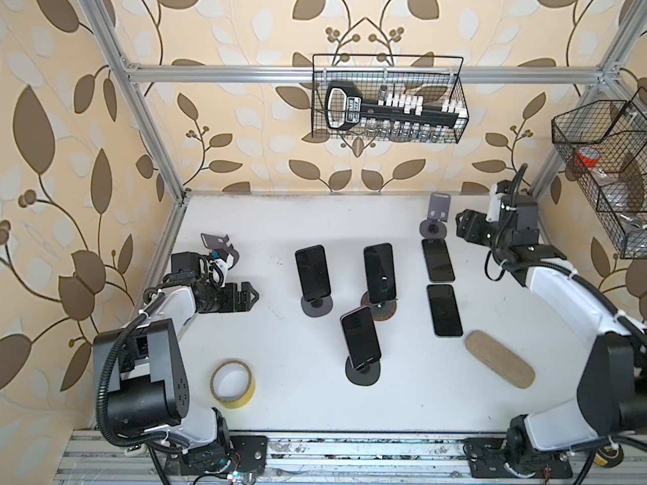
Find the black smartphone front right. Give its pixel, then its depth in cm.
(439, 261), 105.8 cm
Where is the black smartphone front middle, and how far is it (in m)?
(360, 335), 0.784 m
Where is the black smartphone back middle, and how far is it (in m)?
(377, 257), 0.880 m
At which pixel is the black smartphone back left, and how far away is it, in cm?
(313, 260), 87.5 cm
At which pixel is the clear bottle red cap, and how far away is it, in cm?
(586, 158), 89.4 cm
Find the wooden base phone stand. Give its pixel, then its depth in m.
(383, 311), 0.964 m
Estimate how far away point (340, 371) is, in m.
0.87
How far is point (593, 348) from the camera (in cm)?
46.3
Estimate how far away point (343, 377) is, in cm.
86.2
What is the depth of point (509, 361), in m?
0.84
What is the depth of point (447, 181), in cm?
123.1
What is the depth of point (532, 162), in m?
1.16
